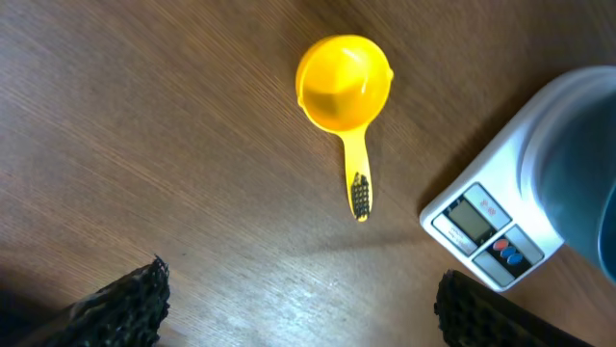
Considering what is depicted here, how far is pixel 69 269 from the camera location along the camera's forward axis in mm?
241

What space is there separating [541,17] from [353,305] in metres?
0.31

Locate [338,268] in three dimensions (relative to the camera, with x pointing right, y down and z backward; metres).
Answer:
(0.028, 0.090, -0.298)

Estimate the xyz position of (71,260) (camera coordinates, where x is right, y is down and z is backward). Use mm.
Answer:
(-183, 67, -239)

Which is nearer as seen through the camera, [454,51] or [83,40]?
[83,40]

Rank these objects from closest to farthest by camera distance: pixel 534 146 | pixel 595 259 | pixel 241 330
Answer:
pixel 595 259
pixel 534 146
pixel 241 330

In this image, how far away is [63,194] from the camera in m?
0.22

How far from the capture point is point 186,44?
0.687ft

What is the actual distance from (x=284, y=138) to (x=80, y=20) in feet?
0.49

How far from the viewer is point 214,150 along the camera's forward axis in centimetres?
23.6

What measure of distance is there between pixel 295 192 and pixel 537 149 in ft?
0.68

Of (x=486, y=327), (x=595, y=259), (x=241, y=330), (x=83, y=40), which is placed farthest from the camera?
(x=241, y=330)

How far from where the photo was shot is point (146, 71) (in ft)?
0.69

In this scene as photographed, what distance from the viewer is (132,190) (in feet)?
0.76

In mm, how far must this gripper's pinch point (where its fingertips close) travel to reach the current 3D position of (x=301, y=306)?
229

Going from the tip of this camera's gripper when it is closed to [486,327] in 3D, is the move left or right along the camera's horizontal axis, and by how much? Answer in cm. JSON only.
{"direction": "right", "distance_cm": 4.4}

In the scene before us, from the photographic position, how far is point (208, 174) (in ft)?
0.79

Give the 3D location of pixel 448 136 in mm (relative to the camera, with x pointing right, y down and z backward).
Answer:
(125, -34, -279)

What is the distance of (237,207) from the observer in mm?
255

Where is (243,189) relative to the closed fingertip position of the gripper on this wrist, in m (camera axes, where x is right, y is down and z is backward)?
(-0.051, -0.021, -0.156)

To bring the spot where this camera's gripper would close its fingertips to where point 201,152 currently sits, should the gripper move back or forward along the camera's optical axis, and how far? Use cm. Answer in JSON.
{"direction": "forward", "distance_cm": 13.9}

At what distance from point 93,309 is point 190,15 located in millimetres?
195

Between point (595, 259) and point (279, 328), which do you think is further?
point (279, 328)

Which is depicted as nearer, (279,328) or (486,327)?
(486,327)

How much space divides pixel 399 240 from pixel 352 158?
0.11 m

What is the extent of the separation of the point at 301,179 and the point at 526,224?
0.23 meters

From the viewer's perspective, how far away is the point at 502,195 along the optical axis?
0.29m
